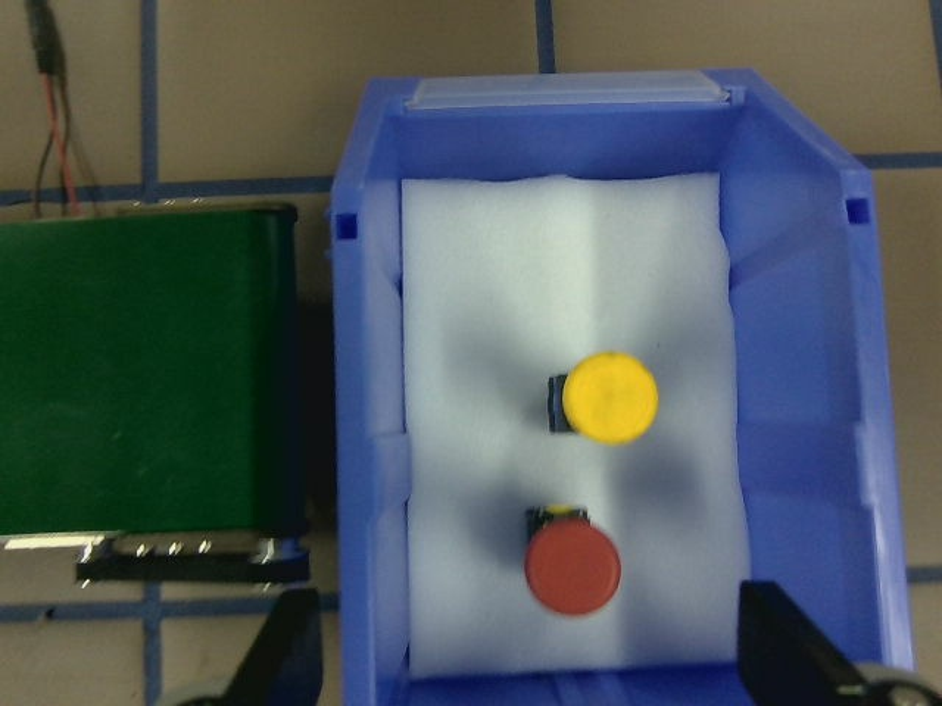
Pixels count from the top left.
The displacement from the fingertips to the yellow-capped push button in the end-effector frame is 4 centimetres right, 3 centimetres up and 12 centimetres forward.
